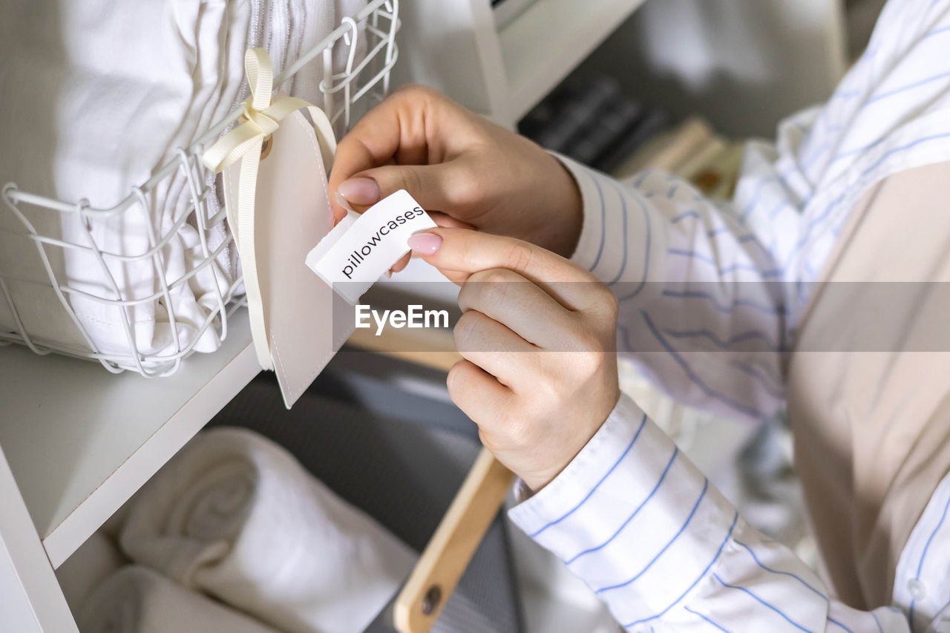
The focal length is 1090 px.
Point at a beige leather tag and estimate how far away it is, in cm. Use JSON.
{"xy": [287, 254], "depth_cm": 56.8}
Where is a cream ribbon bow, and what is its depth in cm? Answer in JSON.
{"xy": [247, 185], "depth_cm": 52.3}
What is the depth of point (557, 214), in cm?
74.9
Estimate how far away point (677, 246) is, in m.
0.835
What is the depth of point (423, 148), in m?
0.661
